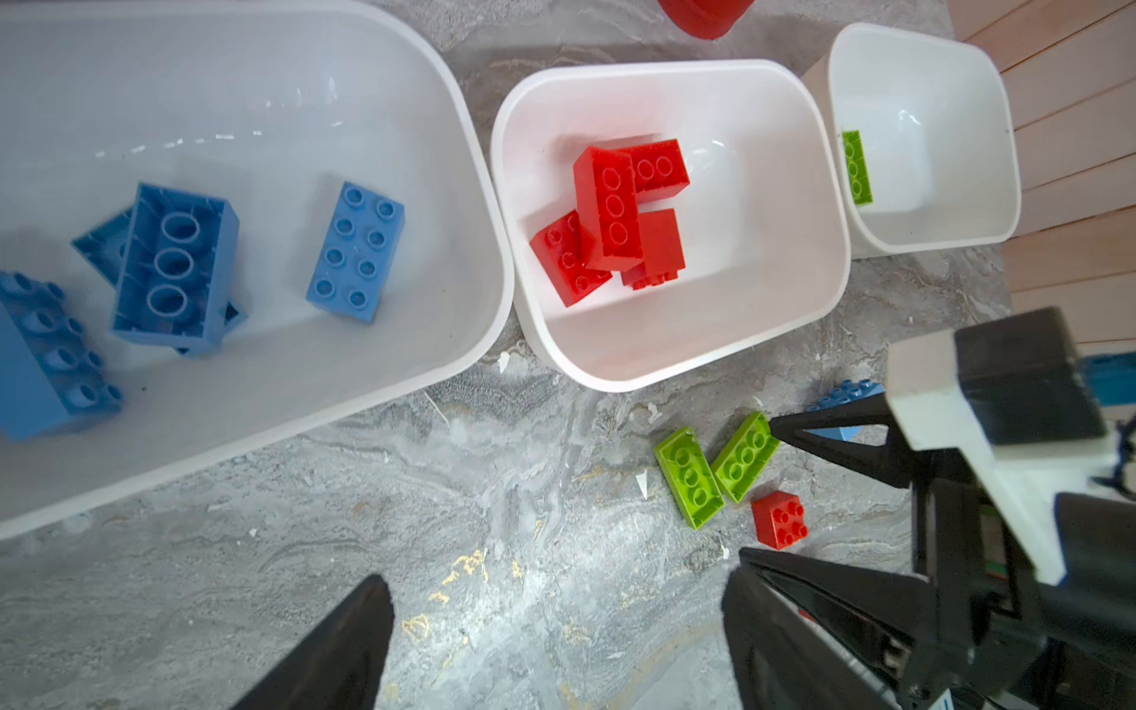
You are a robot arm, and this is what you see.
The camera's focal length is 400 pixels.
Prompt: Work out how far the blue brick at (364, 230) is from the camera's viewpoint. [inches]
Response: around 8.3 in

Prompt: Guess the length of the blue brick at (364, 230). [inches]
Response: around 2.5 in

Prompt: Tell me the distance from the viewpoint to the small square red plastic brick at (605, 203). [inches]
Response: around 9.0 in

